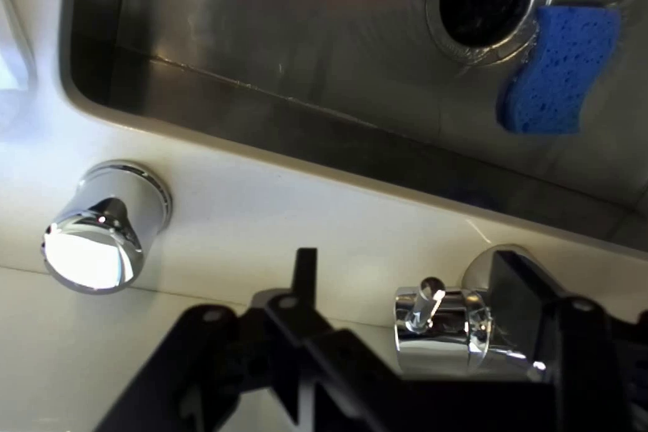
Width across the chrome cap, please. roughly 3.9 cm
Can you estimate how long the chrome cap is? Probably 6.9 cm.
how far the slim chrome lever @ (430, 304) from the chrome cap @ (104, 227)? It's about 15.4 cm.
